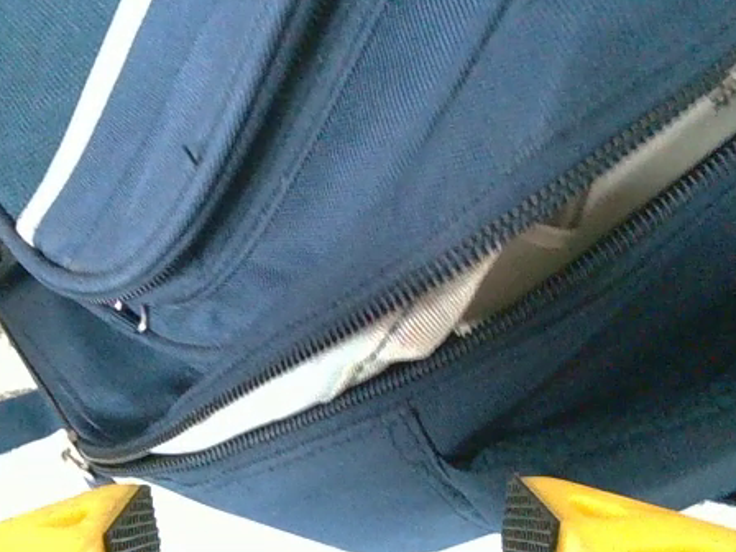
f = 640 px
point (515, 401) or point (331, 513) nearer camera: Point (515, 401)
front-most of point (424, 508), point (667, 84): Point (667, 84)
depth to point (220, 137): 12.7 cm
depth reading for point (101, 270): 15.0 cm
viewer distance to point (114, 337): 20.0 cm
